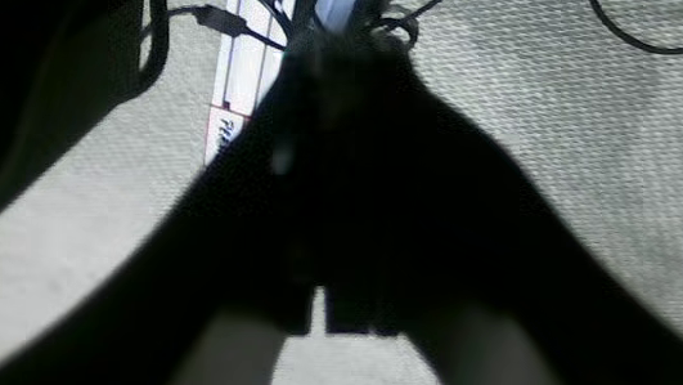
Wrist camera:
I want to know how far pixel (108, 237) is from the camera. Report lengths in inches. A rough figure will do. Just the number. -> 32
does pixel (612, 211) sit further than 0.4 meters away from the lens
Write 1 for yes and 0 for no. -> 1
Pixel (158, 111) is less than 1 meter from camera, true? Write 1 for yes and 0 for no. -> 1
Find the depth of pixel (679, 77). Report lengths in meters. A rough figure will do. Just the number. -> 0.56
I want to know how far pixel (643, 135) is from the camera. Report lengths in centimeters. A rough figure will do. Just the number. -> 59
